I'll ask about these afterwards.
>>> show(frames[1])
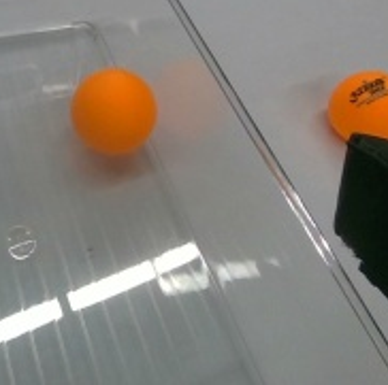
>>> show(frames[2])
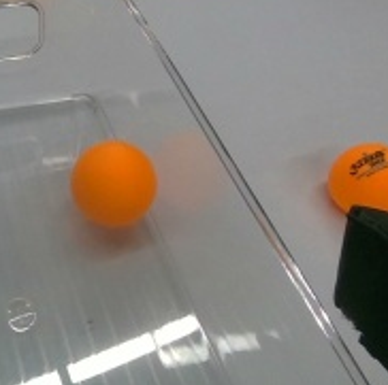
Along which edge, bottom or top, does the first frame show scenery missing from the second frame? bottom
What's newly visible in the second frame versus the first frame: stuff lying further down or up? up
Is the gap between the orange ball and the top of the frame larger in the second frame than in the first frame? yes
